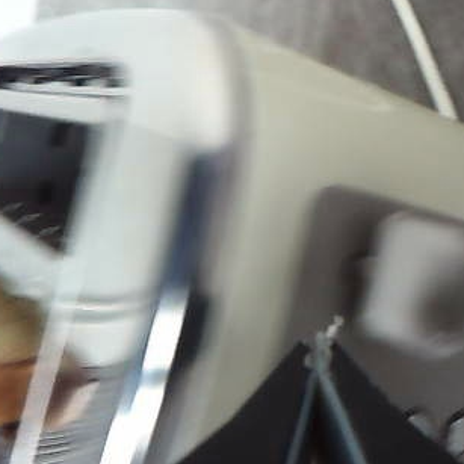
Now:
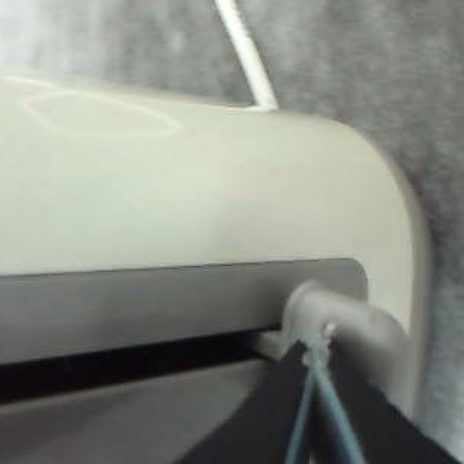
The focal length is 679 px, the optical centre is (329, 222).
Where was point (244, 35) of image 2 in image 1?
[440, 89]
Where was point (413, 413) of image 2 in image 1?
out of view
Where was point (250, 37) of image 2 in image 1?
[445, 90]
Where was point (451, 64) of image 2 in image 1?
out of view
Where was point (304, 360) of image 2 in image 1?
on the gripper
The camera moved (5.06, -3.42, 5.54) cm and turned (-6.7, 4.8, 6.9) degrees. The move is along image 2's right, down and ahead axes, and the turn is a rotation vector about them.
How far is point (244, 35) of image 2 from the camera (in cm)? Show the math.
In image 1: (440, 89)
Lens distortion: small
With the camera's turn undone = (440, 89) rotated by (6.7, -4.8, -6.9) degrees = (363, -3)
Parallax in x = 363 − 244 = 119 px
Pixels from centre = 363 − 329 = 34 px
Depth = (focal length × move right − pixels from centre × move ahead) / parallax = (679 × 5.06 − 34 × 5.54) / 119 = (3435.74 − 188.36) / 119 = 3247.38 / 119 = 27.3 cm
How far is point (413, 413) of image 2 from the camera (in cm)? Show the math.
In image 1: out of view, so can't triangulate
Depth by eye ≈ 20.5 cm
